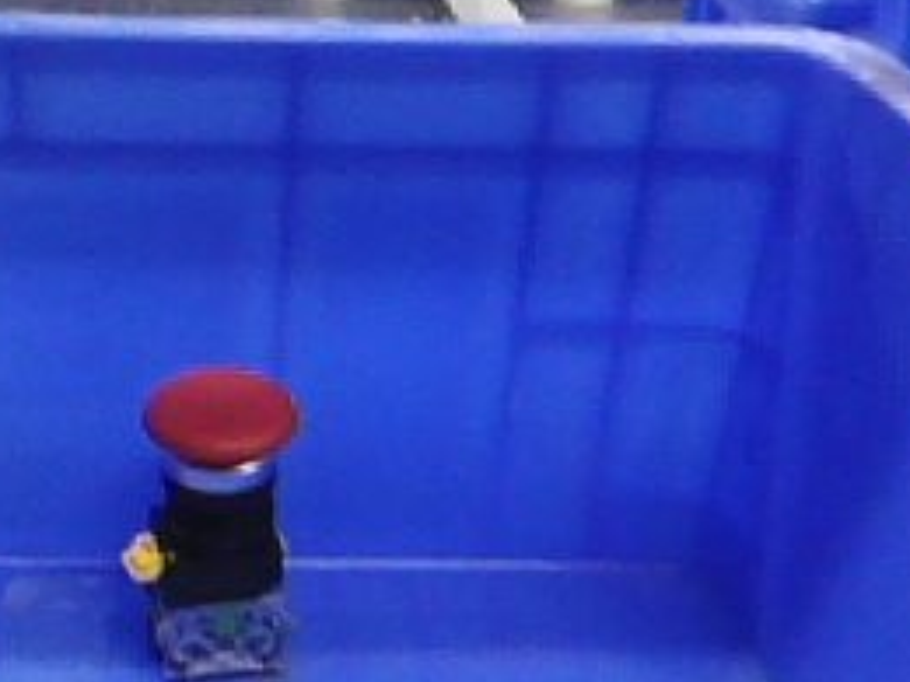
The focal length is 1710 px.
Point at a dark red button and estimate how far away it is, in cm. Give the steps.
Position in the image: (222, 417)
Edges: (145, 417), (295, 417)
Size in the image = 295 - 145 = 150 px
True size ≈ 3.6 cm
Distance from the camera = focal length × true size / size in the image = 1710 × 3.6 / 150 = 41.0 cm
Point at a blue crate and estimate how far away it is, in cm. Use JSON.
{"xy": [820, 585], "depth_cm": 40.6}
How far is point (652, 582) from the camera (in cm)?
47.2
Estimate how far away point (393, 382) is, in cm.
45.1
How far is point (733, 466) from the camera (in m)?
0.452
